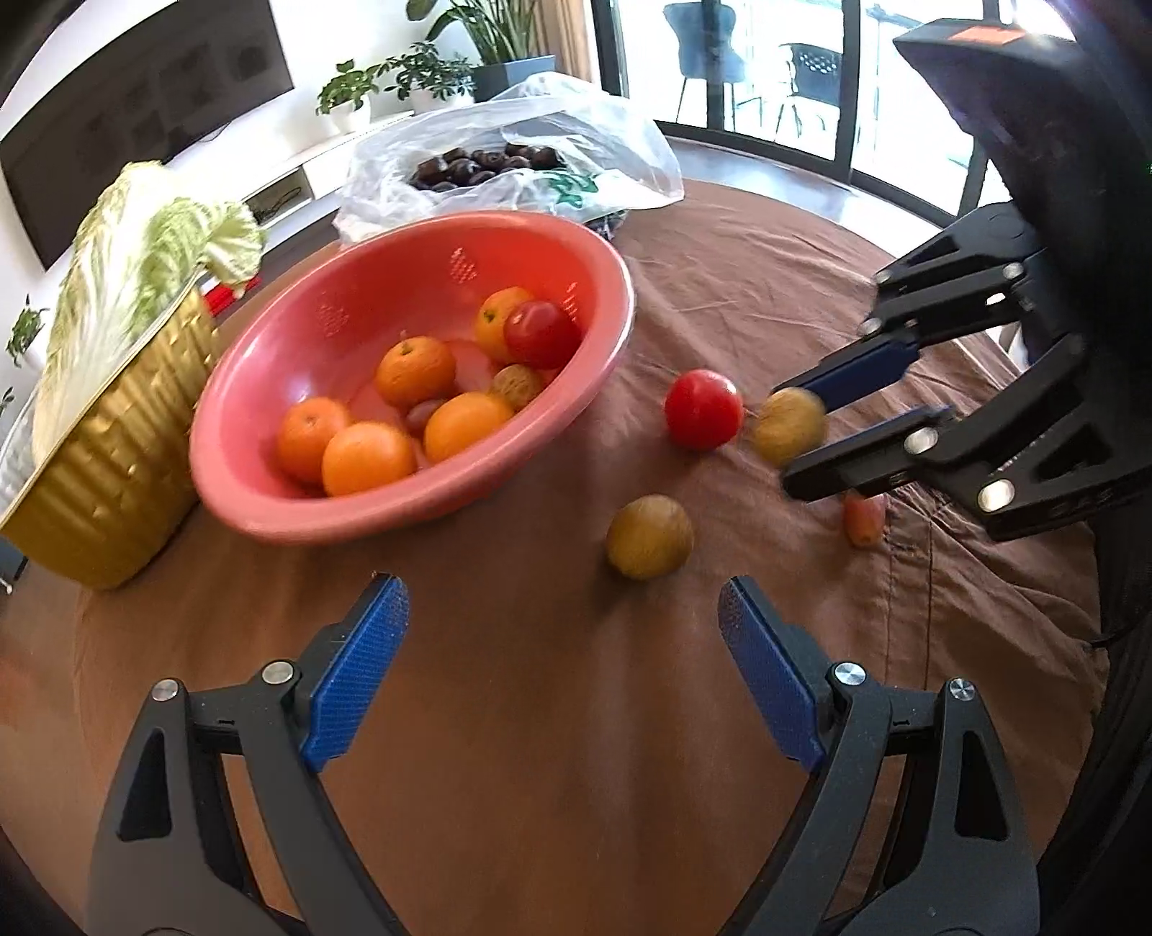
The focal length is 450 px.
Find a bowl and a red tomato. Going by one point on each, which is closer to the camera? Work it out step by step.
Bowl: pixel (422, 277), depth: about 22.5 cm
Red tomato: pixel (702, 404), depth: about 15.5 cm
Compare the depths: 15.5 < 22.5
Answer: red tomato
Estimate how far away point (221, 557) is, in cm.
16.7
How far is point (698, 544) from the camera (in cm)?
14.8
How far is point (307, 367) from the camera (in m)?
0.205
